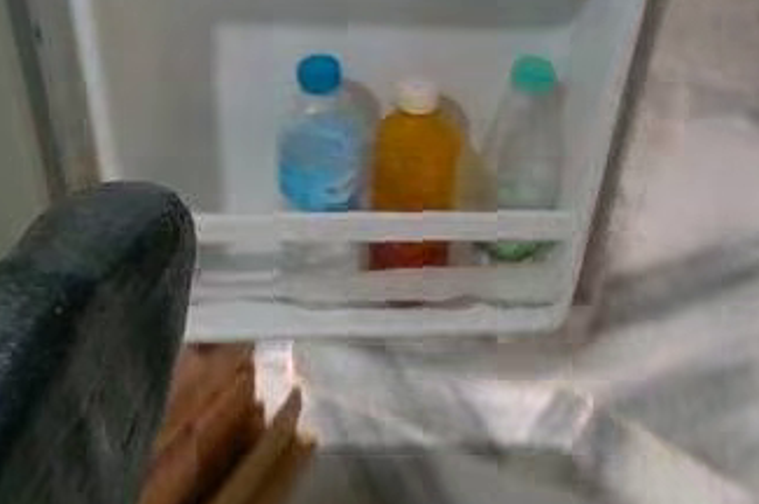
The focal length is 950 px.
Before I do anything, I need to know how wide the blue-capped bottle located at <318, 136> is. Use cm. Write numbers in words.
Six centimetres.

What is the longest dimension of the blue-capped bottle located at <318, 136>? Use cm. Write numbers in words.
Eleven centimetres.

